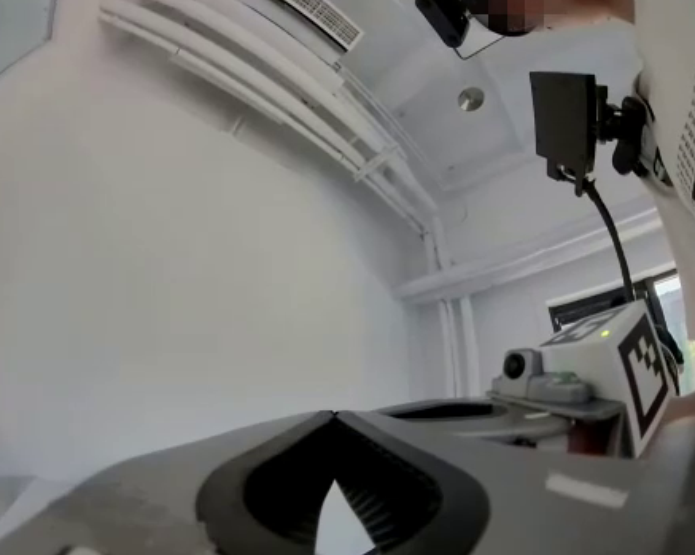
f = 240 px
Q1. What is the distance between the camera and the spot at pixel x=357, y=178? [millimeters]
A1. Roughly 1809 millimeters

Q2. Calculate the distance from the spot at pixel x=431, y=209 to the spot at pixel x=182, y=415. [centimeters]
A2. Roughly 229.0 centimeters

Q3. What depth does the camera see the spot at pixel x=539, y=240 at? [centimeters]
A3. Roughly 143.4 centimeters

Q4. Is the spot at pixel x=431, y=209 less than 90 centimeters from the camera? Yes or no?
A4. No

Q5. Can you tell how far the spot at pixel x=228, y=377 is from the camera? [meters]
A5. Roughly 0.927 meters

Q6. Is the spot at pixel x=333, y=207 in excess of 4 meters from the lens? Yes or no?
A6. No

